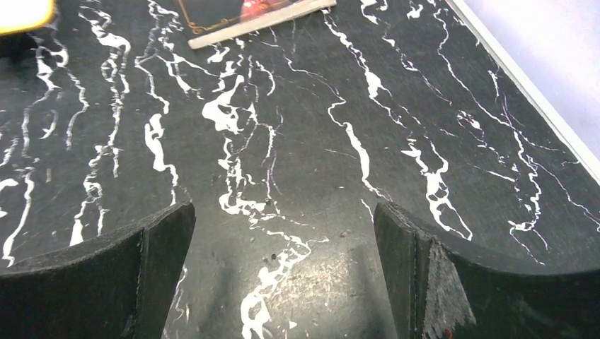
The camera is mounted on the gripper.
Which is closer to the camera if you compare the spot at pixel column 146, row 194 and the spot at pixel column 453, row 320?
Options: the spot at pixel column 146, row 194 | the spot at pixel column 453, row 320

the spot at pixel column 453, row 320

Which has more distance from the camera: the spot at pixel column 534, row 88 or the spot at pixel column 305, row 276?
Options: the spot at pixel column 534, row 88 | the spot at pixel column 305, row 276

the spot at pixel column 534, row 88

How far is the spot at pixel column 182, row 73 from me, looking through this camera?
Options: 26.2 cm | 44.0 cm

26.2 cm

what depth is the spot at pixel column 181, row 258 at
Options: 8.4 cm | 20.8 cm | 32.7 cm | 13.2 cm

13.2 cm

what is distance of the spot at pixel column 325, row 318 to the camera
Options: 17.4 cm | 25.4 cm

17.4 cm

Tell me how far it is between the spot at pixel column 325, row 318 and the spot at pixel column 181, row 258.
Options: 4.6 cm | 6.4 cm | 3.2 cm | 9.0 cm

9.0 cm

Report the point-to-point distance between the spot at pixel column 453, row 320 and the spot at pixel column 534, row 88.
Options: 25.5 cm | 52.4 cm

25.5 cm

